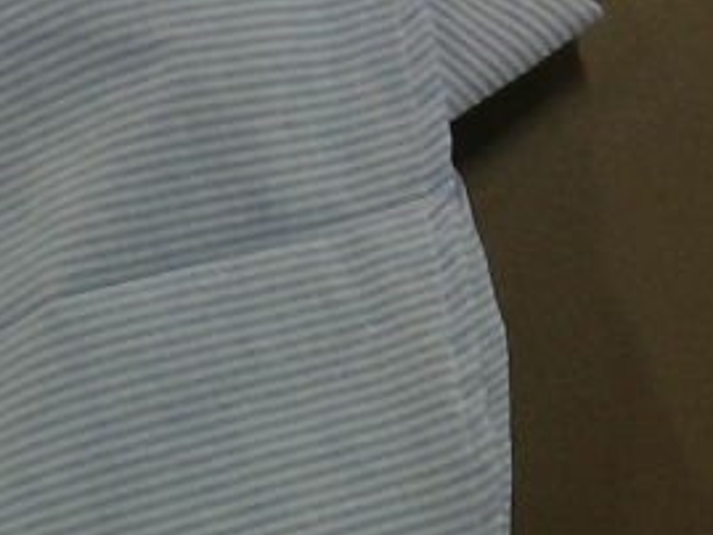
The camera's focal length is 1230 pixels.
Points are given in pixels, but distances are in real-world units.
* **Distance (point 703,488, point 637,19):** 9.1 cm.
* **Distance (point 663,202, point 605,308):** 2.3 cm.
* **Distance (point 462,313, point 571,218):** 3.3 cm.
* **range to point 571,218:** 24.7 cm.
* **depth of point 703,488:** 23.8 cm.
